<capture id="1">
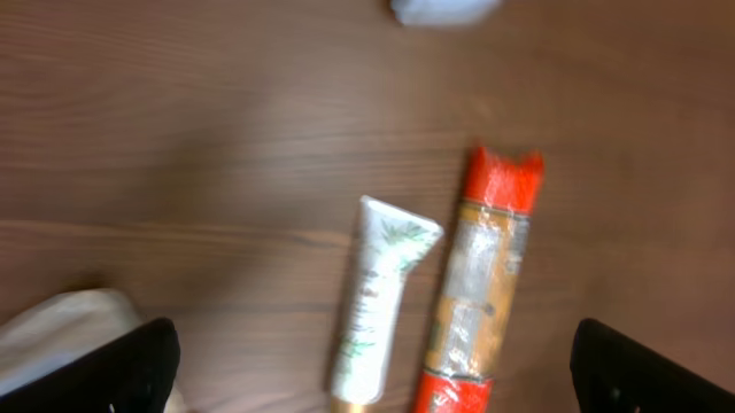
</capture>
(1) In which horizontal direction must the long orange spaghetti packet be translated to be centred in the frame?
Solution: Left.
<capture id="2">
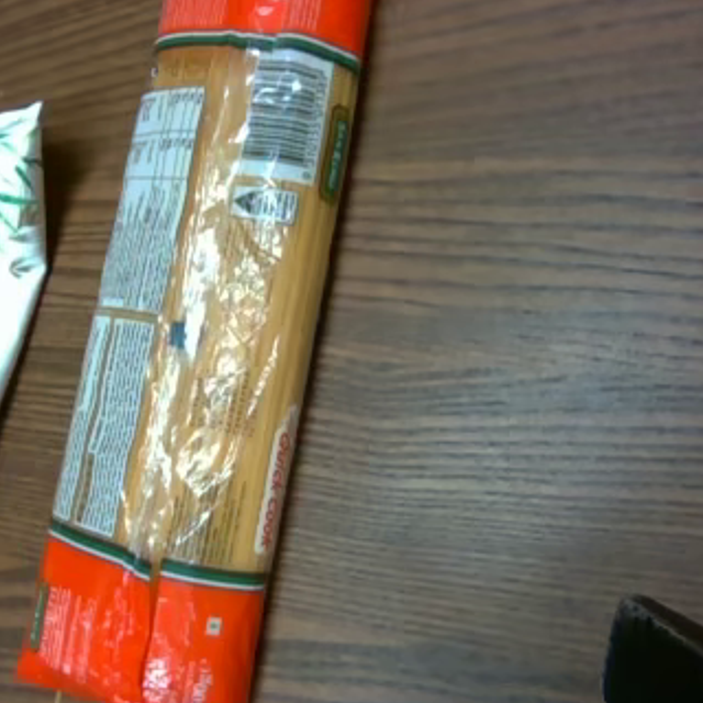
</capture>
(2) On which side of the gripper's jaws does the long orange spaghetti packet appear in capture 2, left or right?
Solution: Left.
